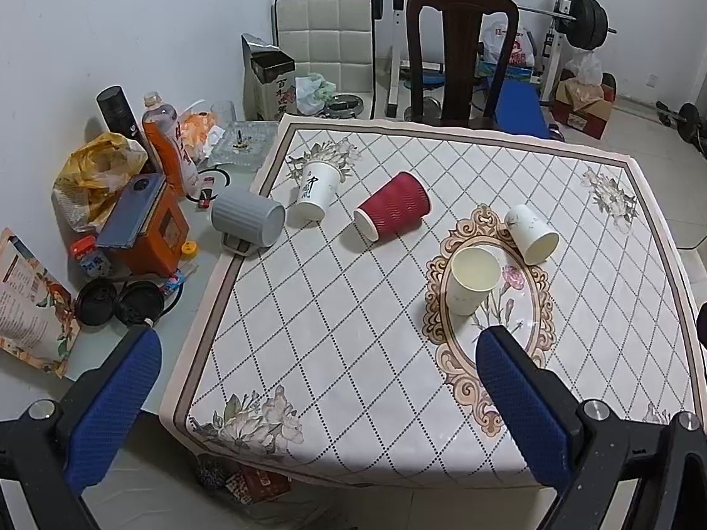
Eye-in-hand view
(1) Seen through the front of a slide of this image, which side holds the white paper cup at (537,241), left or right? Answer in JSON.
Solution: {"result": "right"}
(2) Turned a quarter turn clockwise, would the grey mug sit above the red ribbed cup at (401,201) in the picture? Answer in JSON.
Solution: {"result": "yes"}
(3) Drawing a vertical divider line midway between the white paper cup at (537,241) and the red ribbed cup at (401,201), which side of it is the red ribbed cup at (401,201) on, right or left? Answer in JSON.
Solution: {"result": "left"}
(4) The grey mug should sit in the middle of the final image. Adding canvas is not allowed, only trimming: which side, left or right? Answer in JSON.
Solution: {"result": "right"}
